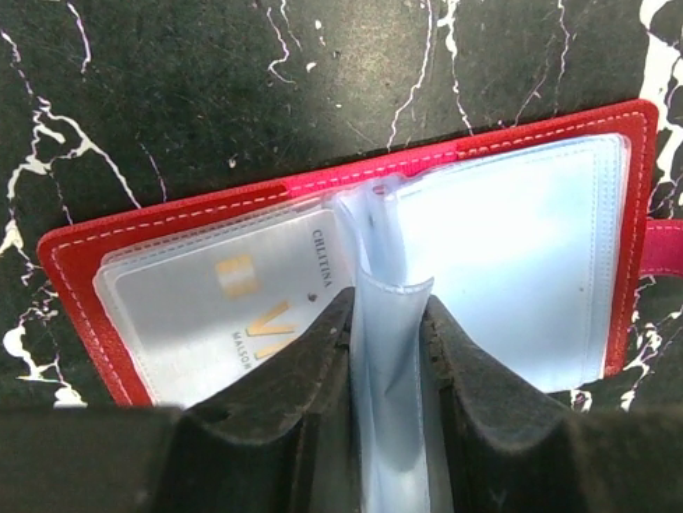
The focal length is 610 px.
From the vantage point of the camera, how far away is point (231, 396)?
3.43 inches

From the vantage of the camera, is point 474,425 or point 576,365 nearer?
point 474,425

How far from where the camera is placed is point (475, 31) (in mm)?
136

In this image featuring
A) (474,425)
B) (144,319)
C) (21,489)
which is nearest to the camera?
(21,489)

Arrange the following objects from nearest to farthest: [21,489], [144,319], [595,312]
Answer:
1. [21,489]
2. [144,319]
3. [595,312]

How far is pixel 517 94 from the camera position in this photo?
5.79 inches

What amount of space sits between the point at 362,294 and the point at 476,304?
37 millimetres

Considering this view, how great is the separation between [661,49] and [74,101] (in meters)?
0.14

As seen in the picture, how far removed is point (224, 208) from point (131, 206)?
0.87 inches

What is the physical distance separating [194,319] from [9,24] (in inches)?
3.04

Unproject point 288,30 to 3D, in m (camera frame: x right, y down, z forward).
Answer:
(-0.011, -0.049, 0.129)

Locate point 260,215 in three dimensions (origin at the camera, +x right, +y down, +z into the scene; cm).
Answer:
(-1.9, -1.0, 14.6)

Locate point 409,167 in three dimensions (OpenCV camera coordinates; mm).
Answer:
(17, -22, 150)

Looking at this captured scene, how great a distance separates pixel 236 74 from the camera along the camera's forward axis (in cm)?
13.3

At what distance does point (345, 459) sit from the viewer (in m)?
0.12

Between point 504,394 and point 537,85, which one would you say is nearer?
point 504,394

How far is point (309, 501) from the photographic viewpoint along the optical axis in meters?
0.07

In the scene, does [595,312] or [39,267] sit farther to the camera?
[595,312]

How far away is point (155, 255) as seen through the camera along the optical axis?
0.15m

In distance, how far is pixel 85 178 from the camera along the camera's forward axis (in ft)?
0.46

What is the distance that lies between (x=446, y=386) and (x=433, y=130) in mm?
79

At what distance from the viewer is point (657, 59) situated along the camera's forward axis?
149 millimetres

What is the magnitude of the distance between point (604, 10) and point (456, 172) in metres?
0.05
